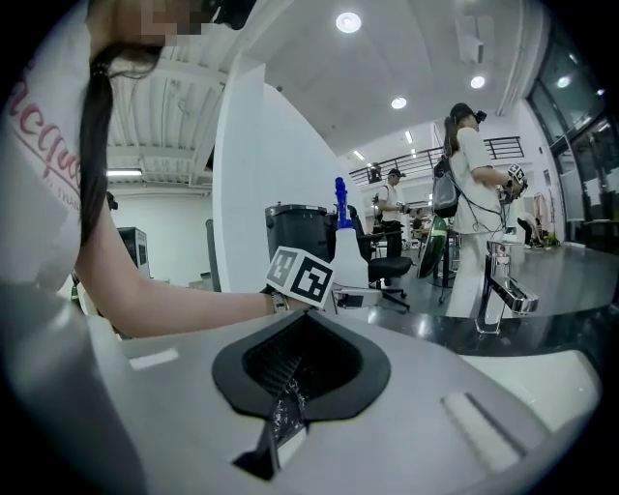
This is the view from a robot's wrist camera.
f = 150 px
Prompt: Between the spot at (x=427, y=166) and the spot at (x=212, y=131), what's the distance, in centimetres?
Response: Roughly 630.6 cm.

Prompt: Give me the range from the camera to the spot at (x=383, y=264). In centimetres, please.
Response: Roughly 113.1 cm.

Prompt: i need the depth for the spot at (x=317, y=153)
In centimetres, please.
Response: Roughly 248.0 cm.

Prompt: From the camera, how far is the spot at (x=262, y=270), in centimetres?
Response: Roughly 72.2 cm.

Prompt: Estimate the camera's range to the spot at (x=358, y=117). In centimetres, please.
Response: Roughly 443.2 cm.

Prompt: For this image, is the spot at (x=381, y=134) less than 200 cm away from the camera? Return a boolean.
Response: False

